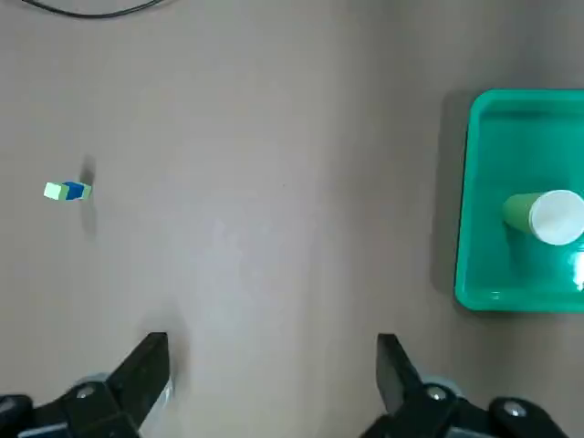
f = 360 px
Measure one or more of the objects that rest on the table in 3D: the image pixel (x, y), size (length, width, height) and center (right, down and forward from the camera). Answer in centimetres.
- blue and green block: [68, 191]; [2.6, 2.5, 7.4]; [-33.5, -4.4, 53.5] cm

